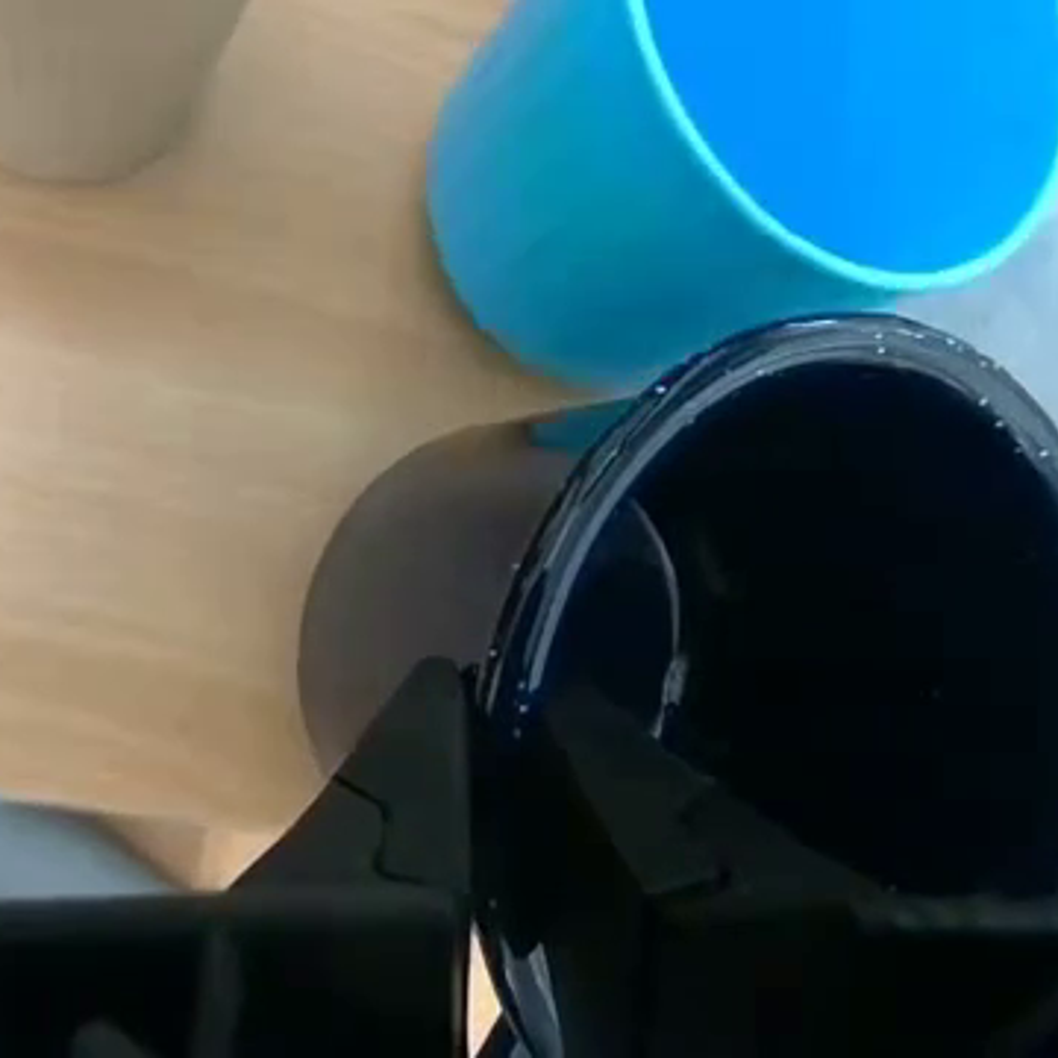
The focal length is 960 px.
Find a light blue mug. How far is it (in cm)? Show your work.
Position in the image: (841, 142)
Edges: (430, 193), (1047, 193)
Size in the image = 1047 - 430 = 617 px
Actual size ~ 10.3 cm
Distance = focal length * actual size / size in the image = 960 * 10.3 / 617 = 16.0 cm
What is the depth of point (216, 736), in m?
0.189
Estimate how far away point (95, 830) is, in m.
0.216
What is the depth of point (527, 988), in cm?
8.8
